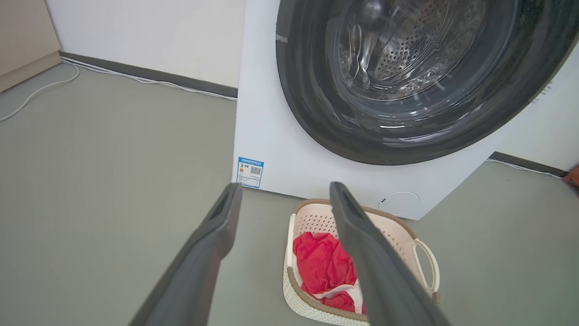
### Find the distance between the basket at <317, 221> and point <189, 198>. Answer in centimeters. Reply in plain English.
They're about 36.4 cm apart.

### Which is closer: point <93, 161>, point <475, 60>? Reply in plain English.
It looks like point <475, 60> is nearer.

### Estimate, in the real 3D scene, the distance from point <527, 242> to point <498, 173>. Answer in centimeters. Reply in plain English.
Somewhere around 40.2 cm.

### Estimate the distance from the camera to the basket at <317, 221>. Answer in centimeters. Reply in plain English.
58.2 cm.

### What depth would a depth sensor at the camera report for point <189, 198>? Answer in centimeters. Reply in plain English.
Maybe 62.6 cm.

